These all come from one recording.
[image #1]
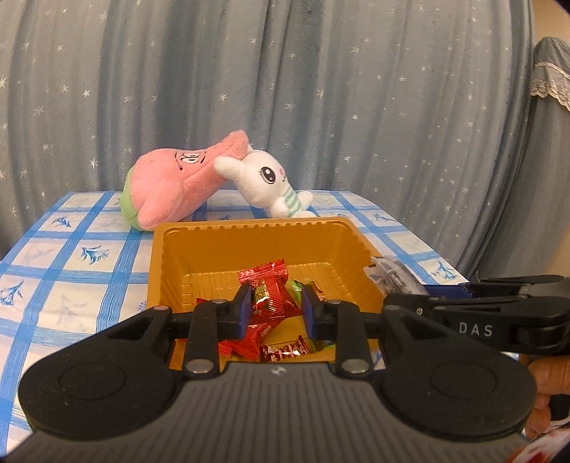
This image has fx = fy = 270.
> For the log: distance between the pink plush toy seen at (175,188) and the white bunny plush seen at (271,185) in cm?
14.6cm or so.
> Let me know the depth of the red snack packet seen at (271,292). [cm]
Approximately 14.7cm.
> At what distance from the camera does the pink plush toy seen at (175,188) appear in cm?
That's 37.3cm.
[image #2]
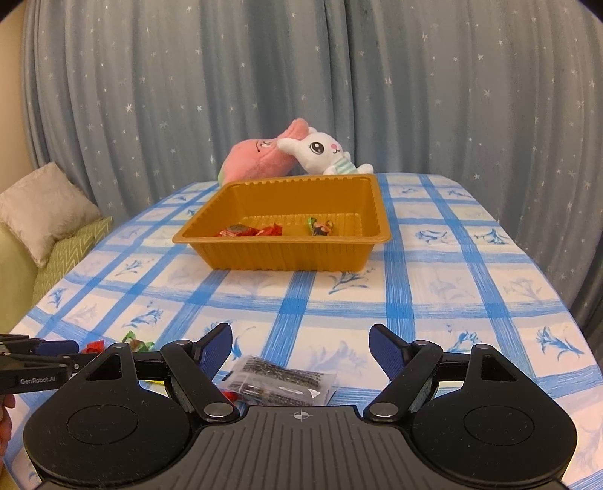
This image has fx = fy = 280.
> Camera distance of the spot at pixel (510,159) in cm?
I'd say 61.7cm.
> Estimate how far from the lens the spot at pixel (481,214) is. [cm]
Around 44.6cm.
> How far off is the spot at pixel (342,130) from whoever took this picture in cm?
71.1cm from the camera.
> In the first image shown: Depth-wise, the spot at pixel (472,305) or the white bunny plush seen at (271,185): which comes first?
The closer one is the spot at pixel (472,305).
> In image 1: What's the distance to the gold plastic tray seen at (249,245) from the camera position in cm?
Approximately 34.3cm.
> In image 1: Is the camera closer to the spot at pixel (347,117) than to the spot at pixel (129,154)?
nope
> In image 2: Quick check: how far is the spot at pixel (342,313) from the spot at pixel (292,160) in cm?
Straight line: 40.3cm.
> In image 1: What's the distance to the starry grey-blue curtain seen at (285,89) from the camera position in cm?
I'd say 59.4cm.
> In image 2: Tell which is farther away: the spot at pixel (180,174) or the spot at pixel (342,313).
Farther: the spot at pixel (180,174)
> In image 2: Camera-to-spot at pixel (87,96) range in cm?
Depth: 75.6cm.
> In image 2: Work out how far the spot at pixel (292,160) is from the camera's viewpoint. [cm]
About 58.0cm.
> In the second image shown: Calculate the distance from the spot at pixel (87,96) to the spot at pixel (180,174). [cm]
61.0cm or so.
